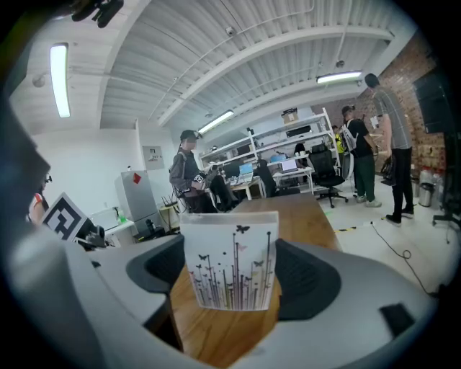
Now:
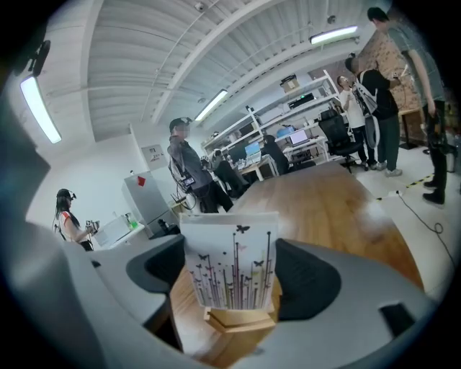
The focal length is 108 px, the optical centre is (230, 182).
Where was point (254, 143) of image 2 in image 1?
[248, 164]
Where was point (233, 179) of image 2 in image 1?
[223, 193]
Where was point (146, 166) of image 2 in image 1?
[143, 165]
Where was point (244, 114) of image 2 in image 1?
[244, 135]
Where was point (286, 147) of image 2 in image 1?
[276, 172]
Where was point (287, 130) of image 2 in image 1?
[280, 157]
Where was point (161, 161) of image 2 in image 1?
[159, 163]
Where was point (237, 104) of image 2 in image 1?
[239, 124]
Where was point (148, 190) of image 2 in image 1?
[141, 188]
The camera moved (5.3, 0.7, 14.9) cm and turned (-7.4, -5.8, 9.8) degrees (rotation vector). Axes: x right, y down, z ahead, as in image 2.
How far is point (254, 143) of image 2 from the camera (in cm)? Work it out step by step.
In image 1: (248, 164)
Lens distortion: small
Corrected for the turn = (248, 164) rotated by (7.4, 5.8, -9.8) degrees = (255, 145)
Parallax in y = 145 - 143 = 2 px, too small to triangulate
Estimated depth ≈ 211.3 cm
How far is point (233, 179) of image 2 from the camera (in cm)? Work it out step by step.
In image 1: (223, 193)
Lens distortion: small
Corrected for the turn = (223, 193) rotated by (7.4, 5.8, -9.8) degrees = (235, 179)
Parallax in x = 235 - 233 = 2 px, too small to triangulate
Estimated depth ≈ 182.3 cm
